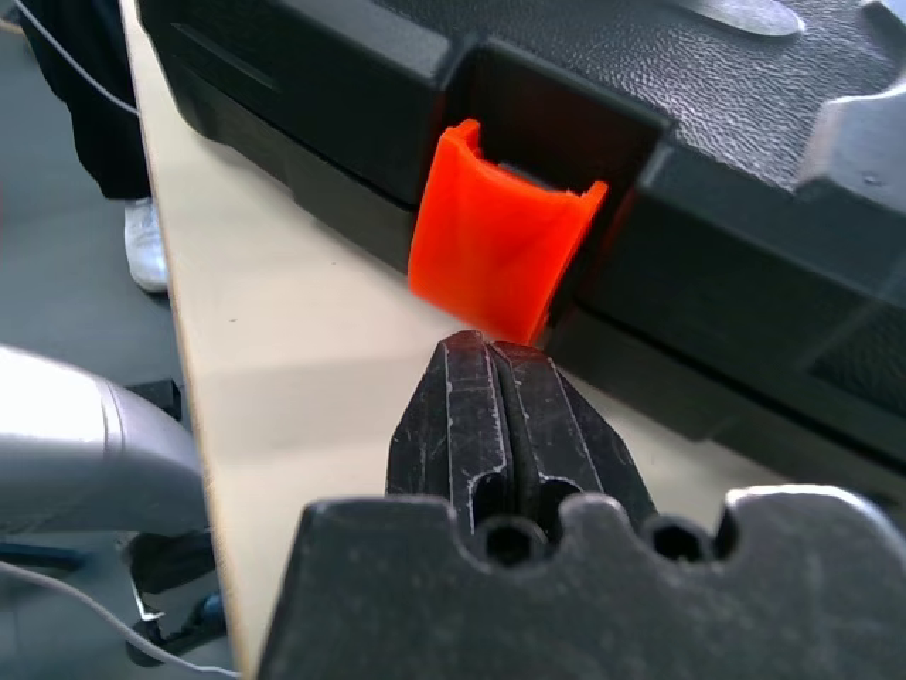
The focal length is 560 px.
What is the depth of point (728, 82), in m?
0.097
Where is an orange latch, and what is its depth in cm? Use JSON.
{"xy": [499, 255], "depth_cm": 9.9}
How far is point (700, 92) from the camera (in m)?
0.093
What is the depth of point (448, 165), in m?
0.094
